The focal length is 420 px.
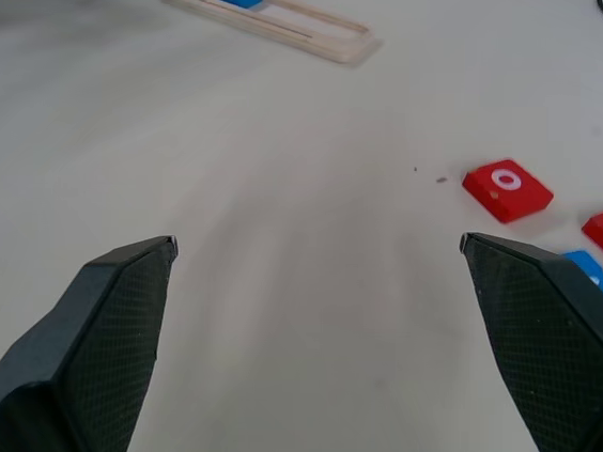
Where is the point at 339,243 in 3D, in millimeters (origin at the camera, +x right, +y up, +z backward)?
(16, -7, -182)

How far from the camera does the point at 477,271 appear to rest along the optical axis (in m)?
0.10

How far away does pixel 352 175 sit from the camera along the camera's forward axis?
214 millimetres

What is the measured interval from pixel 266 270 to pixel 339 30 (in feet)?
0.80

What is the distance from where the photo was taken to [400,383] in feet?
0.45

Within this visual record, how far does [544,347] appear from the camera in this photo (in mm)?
71

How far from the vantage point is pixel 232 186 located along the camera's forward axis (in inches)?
8.05

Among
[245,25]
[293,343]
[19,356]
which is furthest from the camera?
[245,25]

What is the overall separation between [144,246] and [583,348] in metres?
0.08

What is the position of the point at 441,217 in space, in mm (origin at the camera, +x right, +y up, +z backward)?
(65, 4, -197)

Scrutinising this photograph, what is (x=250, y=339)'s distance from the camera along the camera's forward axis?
0.15m

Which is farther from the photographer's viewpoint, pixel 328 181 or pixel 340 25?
pixel 340 25

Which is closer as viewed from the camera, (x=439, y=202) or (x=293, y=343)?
(x=293, y=343)

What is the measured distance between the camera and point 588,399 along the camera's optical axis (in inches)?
2.42

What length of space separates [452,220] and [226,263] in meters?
0.10

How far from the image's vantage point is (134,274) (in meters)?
0.08

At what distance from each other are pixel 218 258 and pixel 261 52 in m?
0.19

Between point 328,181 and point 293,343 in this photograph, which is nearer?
point 293,343

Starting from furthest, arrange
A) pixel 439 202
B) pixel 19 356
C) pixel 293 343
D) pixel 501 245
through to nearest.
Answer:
pixel 439 202 > pixel 293 343 > pixel 501 245 > pixel 19 356

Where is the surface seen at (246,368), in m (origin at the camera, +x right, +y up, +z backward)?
(-0.019, -0.049, -0.144)

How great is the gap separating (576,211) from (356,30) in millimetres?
220

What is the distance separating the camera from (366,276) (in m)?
0.17

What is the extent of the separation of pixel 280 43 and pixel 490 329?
0.931ft
